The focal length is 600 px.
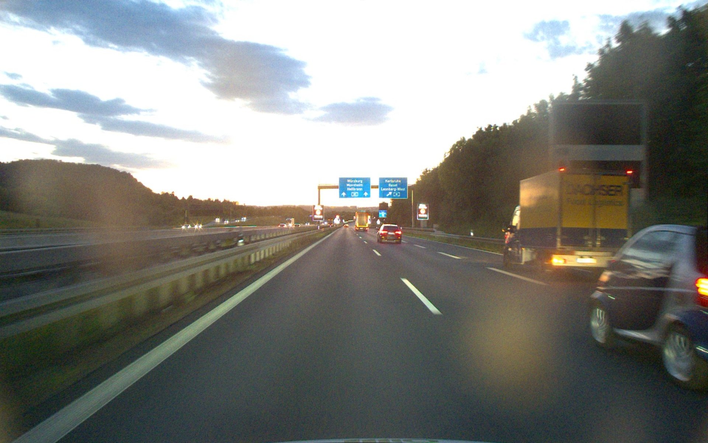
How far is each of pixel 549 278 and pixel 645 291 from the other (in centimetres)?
1100

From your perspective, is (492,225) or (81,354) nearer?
(81,354)

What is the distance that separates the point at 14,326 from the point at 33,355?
1565 mm

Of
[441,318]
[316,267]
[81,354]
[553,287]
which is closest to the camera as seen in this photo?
[81,354]

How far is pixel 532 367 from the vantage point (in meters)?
6.39

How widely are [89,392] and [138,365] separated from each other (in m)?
1.05

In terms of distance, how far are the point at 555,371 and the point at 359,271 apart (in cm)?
1226

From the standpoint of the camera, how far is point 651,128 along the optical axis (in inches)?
1318

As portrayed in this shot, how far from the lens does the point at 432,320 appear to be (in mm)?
9346

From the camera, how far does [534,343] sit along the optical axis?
7.64 metres

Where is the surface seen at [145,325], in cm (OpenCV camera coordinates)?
(-311, 149, 865)

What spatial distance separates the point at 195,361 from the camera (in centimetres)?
638

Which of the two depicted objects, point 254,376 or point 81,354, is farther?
point 81,354

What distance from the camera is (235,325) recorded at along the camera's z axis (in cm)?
865

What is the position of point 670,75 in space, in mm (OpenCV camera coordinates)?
(17263, -7502, 33065)

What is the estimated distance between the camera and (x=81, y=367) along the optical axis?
6.18 metres

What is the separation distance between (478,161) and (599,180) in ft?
187

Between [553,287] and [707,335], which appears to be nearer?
[707,335]

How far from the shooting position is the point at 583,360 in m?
6.61

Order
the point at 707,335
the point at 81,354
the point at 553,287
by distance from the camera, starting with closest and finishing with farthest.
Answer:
the point at 707,335
the point at 81,354
the point at 553,287

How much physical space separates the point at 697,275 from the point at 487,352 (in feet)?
7.87

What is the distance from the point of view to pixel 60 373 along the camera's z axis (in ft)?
19.3

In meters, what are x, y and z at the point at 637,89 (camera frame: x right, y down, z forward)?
(16.05, -7.05, 34.46)
